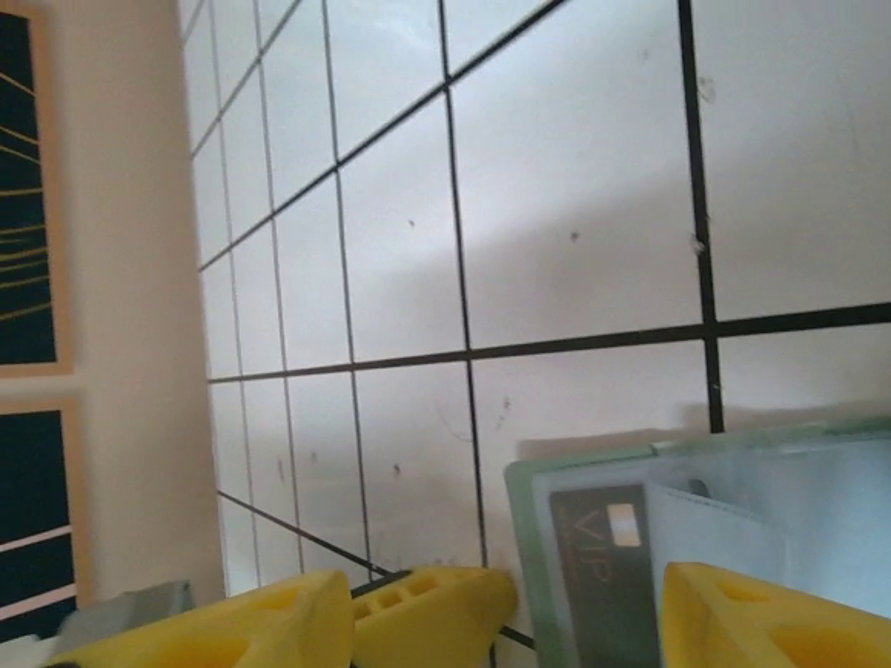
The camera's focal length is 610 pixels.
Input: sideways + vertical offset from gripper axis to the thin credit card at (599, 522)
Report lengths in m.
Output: Right by 0.03 m / down by 0.04 m.
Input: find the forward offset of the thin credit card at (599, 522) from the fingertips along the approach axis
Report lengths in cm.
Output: 7 cm.
